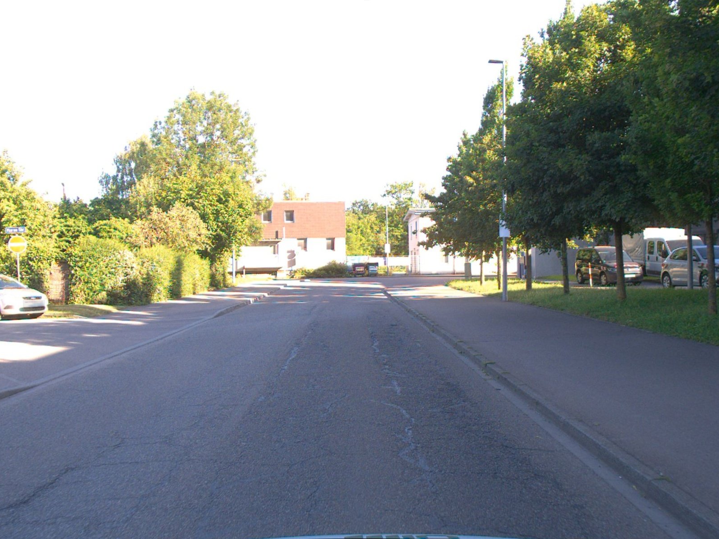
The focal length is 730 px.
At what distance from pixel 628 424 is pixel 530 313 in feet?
45.1

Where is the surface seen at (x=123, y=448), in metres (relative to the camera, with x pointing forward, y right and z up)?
(6.54, -2.12, -1.53)

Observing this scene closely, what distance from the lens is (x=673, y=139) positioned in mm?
14040

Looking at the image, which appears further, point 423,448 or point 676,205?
point 676,205

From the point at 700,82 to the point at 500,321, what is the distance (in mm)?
8914

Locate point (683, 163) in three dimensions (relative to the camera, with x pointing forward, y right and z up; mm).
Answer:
(14233, 6385, 1994)

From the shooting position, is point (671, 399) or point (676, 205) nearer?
point (671, 399)

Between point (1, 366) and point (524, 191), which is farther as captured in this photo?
point (524, 191)

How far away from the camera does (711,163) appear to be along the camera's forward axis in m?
11.4

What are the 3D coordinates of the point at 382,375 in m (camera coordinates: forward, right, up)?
(10.50, 0.33, -1.46)

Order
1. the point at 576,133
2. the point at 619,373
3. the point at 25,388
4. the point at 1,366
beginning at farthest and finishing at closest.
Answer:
the point at 576,133 → the point at 1,366 → the point at 25,388 → the point at 619,373

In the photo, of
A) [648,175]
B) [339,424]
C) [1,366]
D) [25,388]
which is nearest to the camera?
[339,424]

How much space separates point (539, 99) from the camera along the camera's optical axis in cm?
1847

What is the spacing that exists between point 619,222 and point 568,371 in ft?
35.3

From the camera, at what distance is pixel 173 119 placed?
52489 millimetres

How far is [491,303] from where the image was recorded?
2565cm

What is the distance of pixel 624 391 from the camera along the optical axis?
8.31m

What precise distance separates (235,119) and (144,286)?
29.5 metres

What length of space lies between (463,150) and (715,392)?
29.9m

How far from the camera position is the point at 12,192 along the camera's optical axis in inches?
1115

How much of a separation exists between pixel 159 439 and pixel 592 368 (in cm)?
607

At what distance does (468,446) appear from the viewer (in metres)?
6.41

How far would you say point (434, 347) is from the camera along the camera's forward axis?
14.2 m
